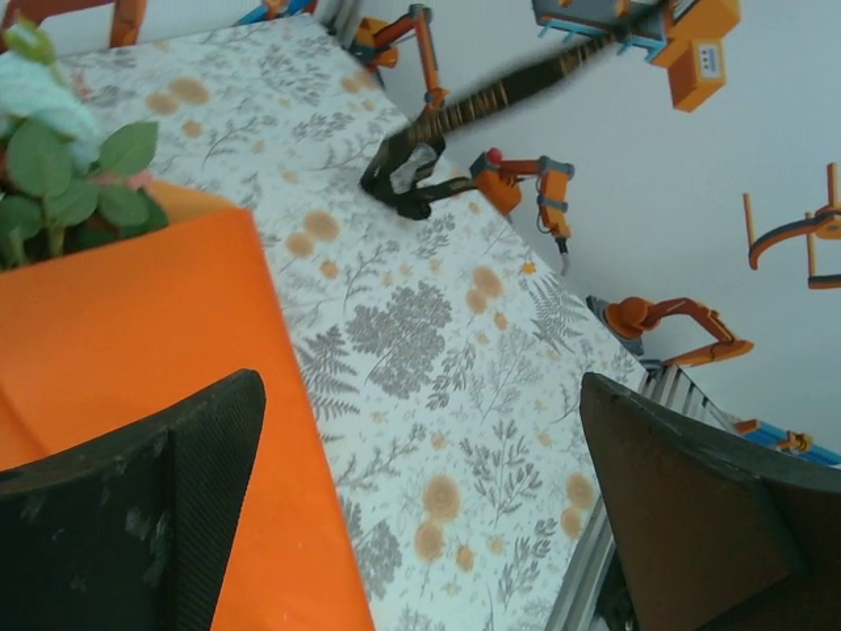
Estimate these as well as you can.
If the flowers at pixel (53, 158) were knocked straight sideways toward the farther of the photo's left and right edges, which edge would it head for, right or left?
Right.
Suppose the planner mirrors the frame horizontally. Which side, right or left, holds the paper at pixel (145, 329)?
Right.
